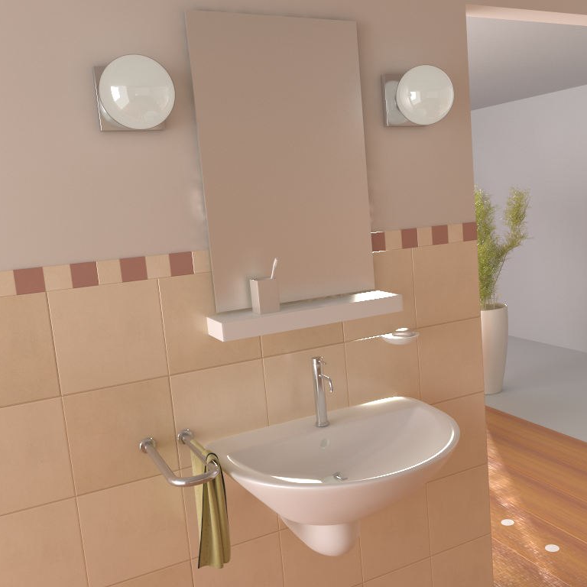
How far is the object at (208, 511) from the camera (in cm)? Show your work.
Edges: (207, 449), (215, 567)
True size ≈ 30.4 cm
Size in pixels = √((215 − 207)² + (567 − 449)²) = 118 px
Focal length ≈ 680 px
Distance = focal length × true size / size in pixels = 680 × 30.4 / 118 = 175.2 cm
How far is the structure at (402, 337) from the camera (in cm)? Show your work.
Edges: (381, 336), (418, 335)
True size ≈ 11.7 cm
Size in pixels = √((418 − 381)² + (336 − 335)²) = 37 px
Distance = focal length × true size / size in pixels = 680 × 11.7 / 37 = 215.0 cm
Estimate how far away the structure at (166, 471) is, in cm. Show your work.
Edges: (140, 443), (218, 473)
True size ≈ 21.0 cm
Size in pixels = √((218 − 140)² + (473 − 443)²) = 84 px
Distance = focal length × true size / size in pixels = 680 × 21.0 / 84 = 170.0 cm
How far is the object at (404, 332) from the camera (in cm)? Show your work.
Edges: (392, 332), (415, 332)
True size ≈ 7.2 cm
Size in pixels = 415 − 392 = 23 px
Distance = focal length × true size / size in pixels = 680 × 7.2 / 23 = 212.9 cm
